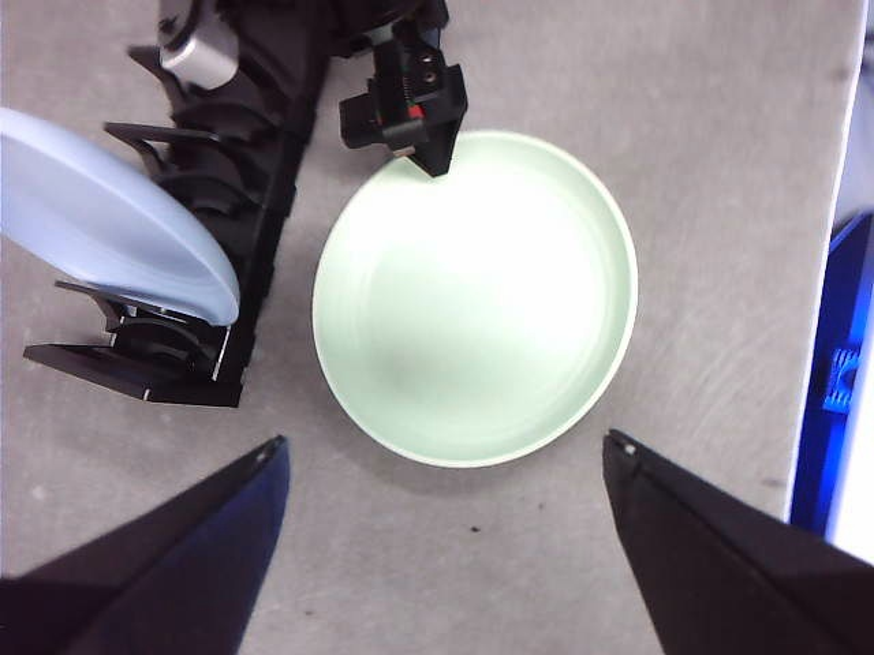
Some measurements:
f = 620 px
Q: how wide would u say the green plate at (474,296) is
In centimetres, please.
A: 20.1
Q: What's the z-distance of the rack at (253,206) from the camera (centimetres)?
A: 43.7
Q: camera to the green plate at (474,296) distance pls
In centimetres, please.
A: 38.4
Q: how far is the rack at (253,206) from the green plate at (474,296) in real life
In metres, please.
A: 0.175
